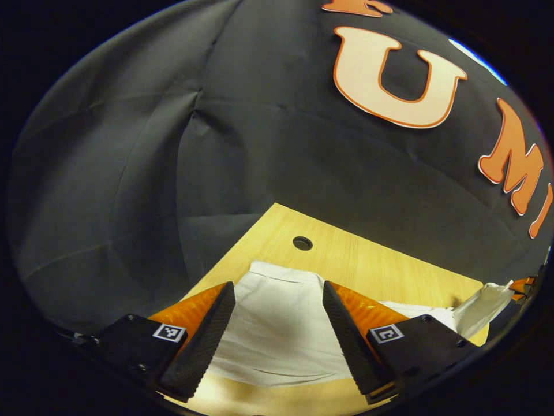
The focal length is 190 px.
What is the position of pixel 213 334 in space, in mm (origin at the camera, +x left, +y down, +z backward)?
(40, 89, -84)

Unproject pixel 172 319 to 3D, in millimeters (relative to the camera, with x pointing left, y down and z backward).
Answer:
(64, 76, -78)

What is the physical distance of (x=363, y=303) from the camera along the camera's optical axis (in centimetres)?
10.2

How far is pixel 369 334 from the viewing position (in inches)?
2.50

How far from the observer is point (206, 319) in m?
0.085

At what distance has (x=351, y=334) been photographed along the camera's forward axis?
7.3cm

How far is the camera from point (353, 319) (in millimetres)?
85

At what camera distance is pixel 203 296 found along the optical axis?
0.114 metres

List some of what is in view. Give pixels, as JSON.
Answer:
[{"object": "trousers", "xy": [280, 323]}]

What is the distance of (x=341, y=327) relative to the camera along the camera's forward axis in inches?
3.54

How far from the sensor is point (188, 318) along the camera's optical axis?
0.084 meters
